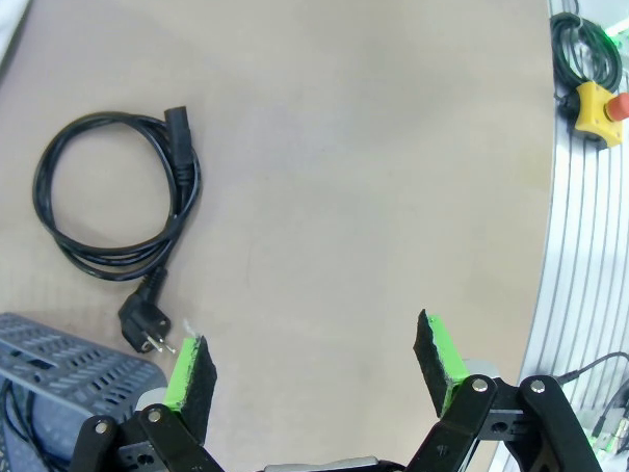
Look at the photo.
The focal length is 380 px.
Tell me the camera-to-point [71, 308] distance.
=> 0.286 metres
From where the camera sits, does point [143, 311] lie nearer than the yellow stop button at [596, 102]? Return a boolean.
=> true
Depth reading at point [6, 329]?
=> 0.245 metres
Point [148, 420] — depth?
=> 0.085 metres
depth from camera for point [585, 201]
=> 0.453 metres
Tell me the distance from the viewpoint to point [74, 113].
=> 0.291 metres
